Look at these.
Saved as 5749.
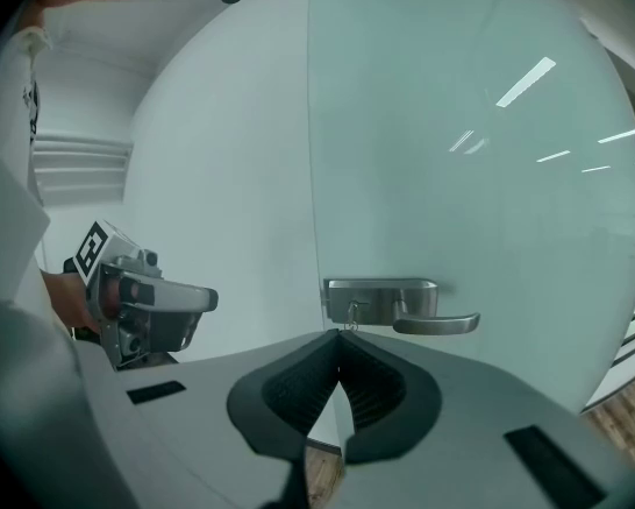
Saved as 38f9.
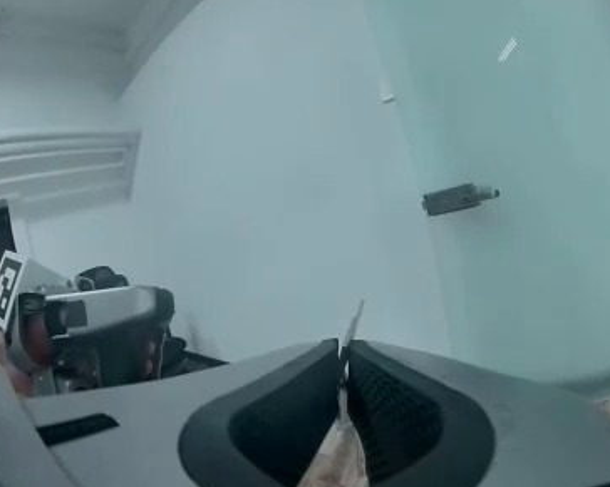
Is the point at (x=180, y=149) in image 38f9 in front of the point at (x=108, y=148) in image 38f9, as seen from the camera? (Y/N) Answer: Y
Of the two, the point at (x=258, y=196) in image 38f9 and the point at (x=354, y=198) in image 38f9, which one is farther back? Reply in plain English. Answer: The point at (x=258, y=196) in image 38f9 is the more distant one.
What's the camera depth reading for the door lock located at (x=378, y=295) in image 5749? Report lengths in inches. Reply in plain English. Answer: Around 9.7 inches.
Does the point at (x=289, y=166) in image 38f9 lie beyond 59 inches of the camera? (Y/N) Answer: N
